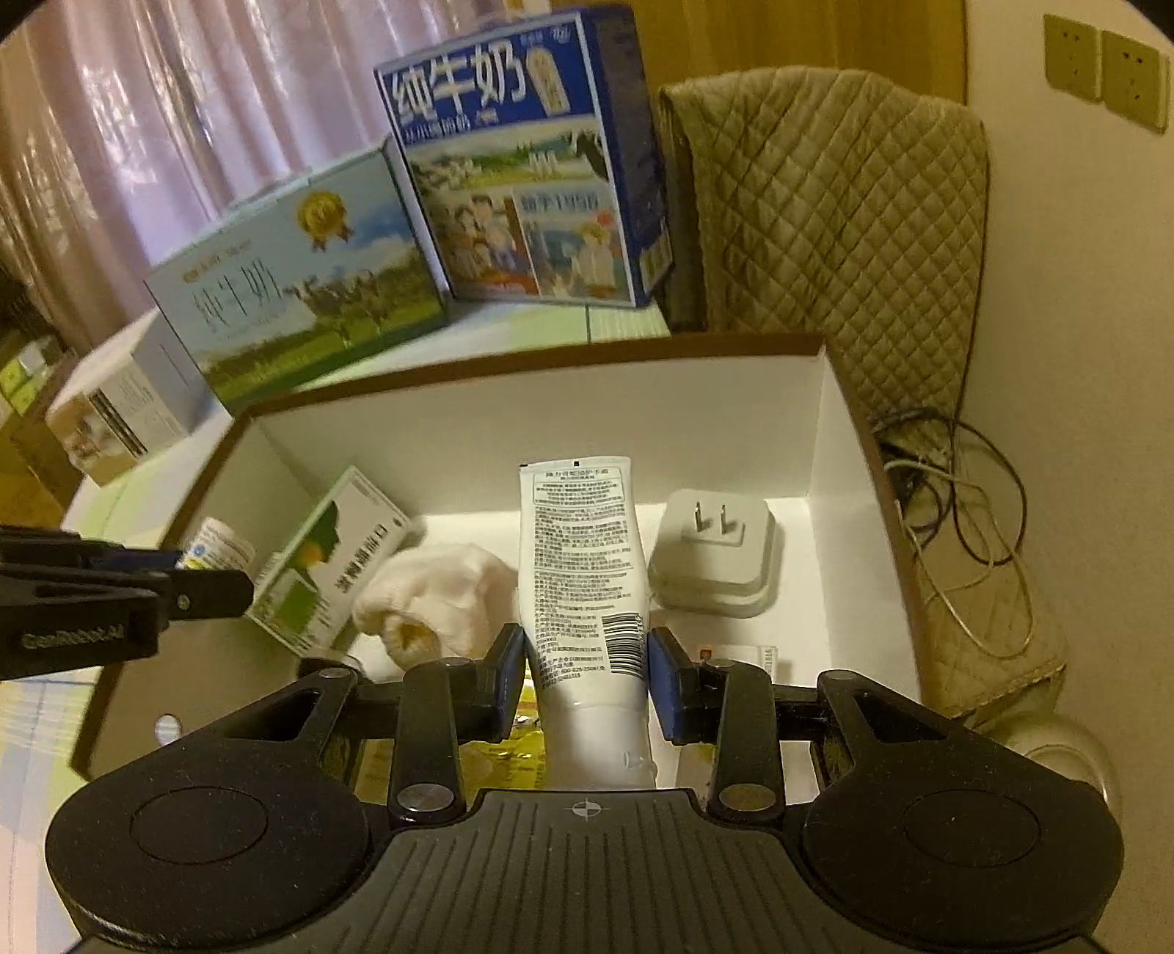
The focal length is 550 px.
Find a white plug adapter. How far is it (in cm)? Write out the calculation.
Position in the image: (715, 548)
Edge pixels: (655, 544), (774, 561)
Span in pixels = sqrt((774 - 655)**2 + (561 - 544)**2) = 120 px
Physical span ~ 6.3 cm
Distance from the camera = focal length * physical span / span in pixels = 550 * 6.3 / 120 = 28.9 cm
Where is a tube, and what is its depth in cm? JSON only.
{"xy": [580, 561], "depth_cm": 16.4}
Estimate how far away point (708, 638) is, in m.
0.27
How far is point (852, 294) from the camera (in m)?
0.57
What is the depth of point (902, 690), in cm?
14.5
